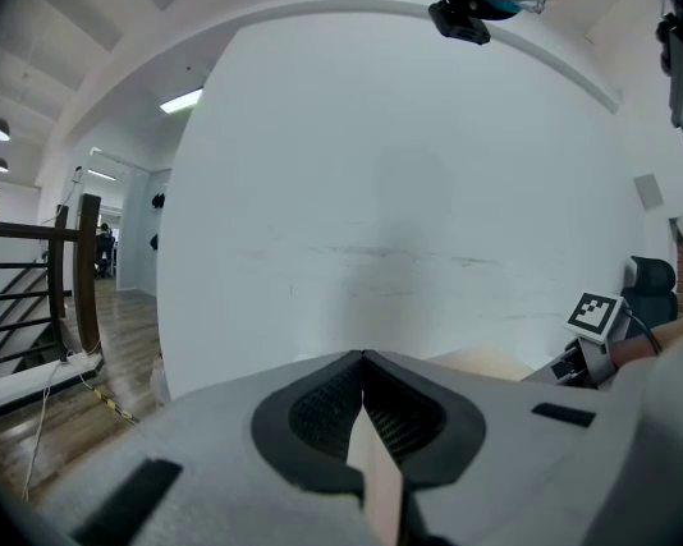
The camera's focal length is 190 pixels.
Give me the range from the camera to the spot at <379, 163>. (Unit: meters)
0.471 m
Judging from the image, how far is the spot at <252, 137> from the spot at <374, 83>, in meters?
0.431 m
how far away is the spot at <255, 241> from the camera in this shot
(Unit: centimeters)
52.3 cm
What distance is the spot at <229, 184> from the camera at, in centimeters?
52.7 cm
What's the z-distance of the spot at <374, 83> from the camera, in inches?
17.9 in
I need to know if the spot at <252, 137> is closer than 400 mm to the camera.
no
